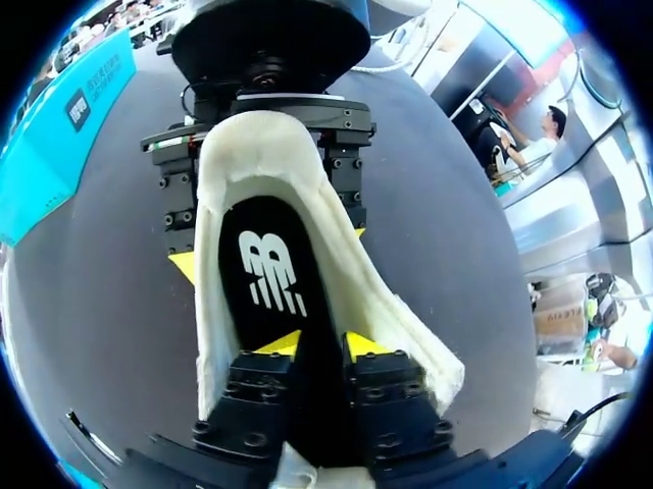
The vector from the surface at (343, 103) to the surface at (281, 372) has a length of 5.1 inches.
The depth of the surface at (218, 212) is 3.0 inches.
From the lens, the surface at (243, 138) is about 2.5 inches away.
Relative to the camera, the surface at (180, 232) sits at a depth of 3.8 inches.
The depth of the surface at (414, 300) is 7.4 inches.
The range from the camera to the surface at (350, 159) is 4.7 inches.
From the camera's viewpoint, the farther of the surface at (343, 103) and the surface at (281, 372) is the surface at (343, 103).
